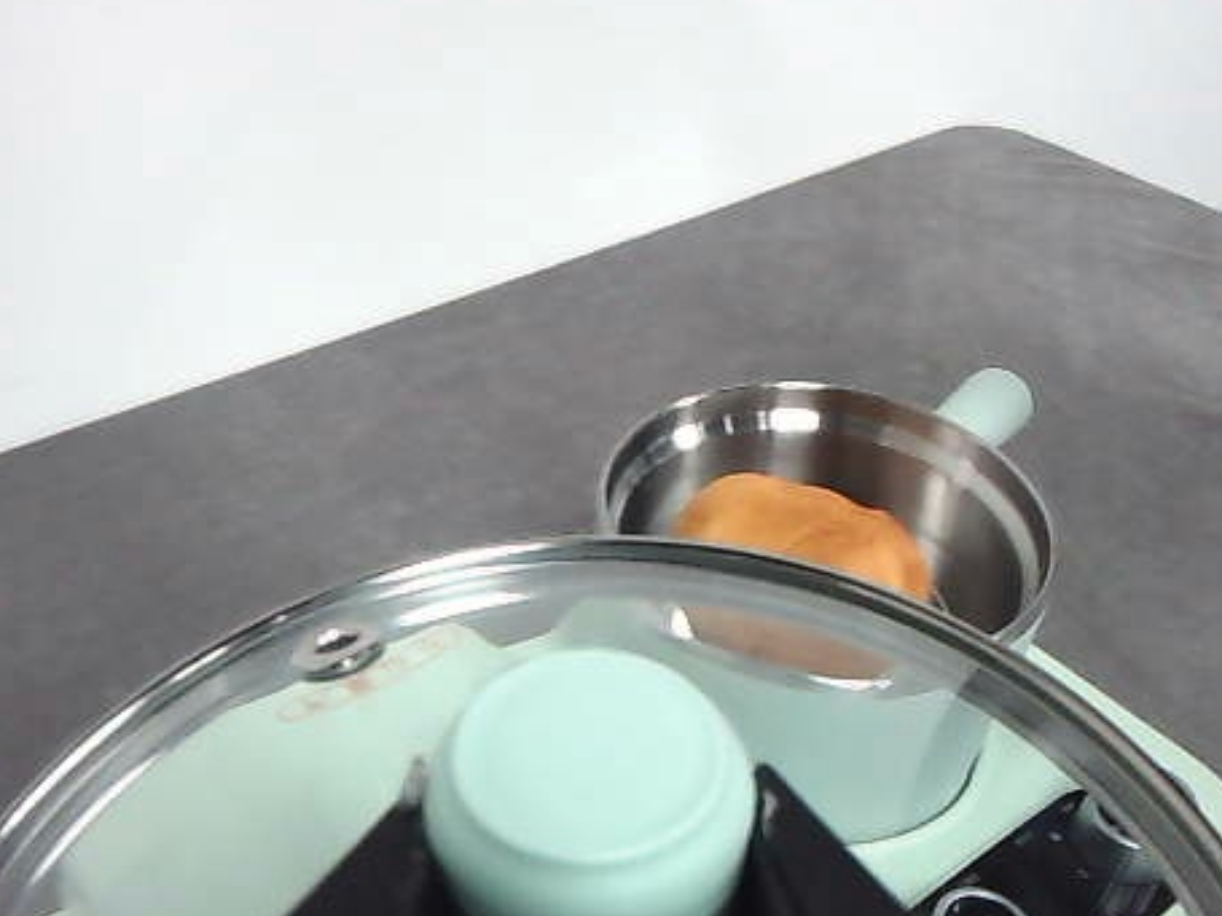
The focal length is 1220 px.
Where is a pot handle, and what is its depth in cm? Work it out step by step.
Pixel: (992, 406)
Endpoints: (964, 380), (1016, 432)
Apparent span = √((1016 − 964)² + (432 − 380)²) = 74 px
Physical span ≈ 3.1 cm
Distance from the camera = focal length × physical span / apparent span = 1220 × 3.1 / 74 = 51.1 cm
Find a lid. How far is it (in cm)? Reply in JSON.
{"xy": [538, 721], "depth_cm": 11.5}
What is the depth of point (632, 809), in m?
0.105
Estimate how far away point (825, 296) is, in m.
0.822
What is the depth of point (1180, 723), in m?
0.541
